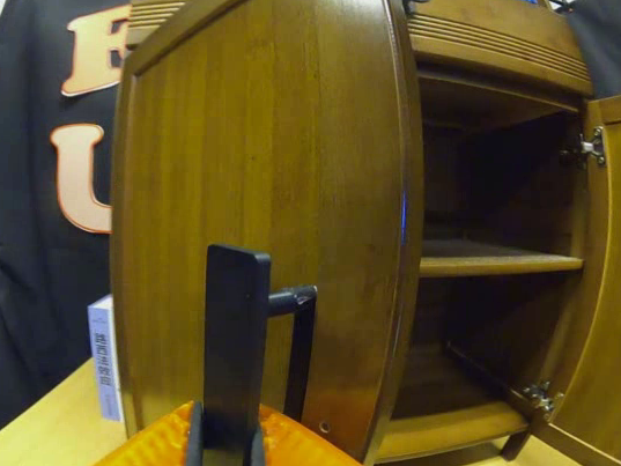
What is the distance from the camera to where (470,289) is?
70.0 centimetres

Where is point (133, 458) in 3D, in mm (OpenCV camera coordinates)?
(-45, 74, 78)

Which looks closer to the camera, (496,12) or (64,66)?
(496,12)

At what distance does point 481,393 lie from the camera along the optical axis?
55.1cm

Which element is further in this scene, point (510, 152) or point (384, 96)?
point (510, 152)

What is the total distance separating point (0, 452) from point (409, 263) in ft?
2.119

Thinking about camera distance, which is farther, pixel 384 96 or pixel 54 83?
pixel 54 83

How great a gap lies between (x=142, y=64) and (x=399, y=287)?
0.298 metres

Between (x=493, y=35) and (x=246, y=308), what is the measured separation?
1.390ft

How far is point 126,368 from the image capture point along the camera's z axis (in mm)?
311

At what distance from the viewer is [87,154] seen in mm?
786

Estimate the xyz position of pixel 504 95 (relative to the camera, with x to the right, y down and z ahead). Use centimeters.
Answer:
(23.6, -17.2, 36.1)

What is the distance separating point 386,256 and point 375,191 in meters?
0.025

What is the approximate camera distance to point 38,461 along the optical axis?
13.32 inches

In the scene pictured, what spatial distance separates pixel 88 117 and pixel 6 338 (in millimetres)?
744

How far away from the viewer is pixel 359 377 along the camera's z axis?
0.128 m

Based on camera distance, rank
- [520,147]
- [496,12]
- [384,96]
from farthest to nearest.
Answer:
[520,147] → [496,12] → [384,96]

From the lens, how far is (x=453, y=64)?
326mm

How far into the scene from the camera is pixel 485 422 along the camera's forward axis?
17.72 inches

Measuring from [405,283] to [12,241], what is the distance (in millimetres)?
1060

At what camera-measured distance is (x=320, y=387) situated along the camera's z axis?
138mm

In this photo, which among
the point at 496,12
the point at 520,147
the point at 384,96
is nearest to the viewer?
the point at 384,96

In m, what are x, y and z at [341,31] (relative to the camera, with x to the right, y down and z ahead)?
(0.017, -0.090, 0.128)
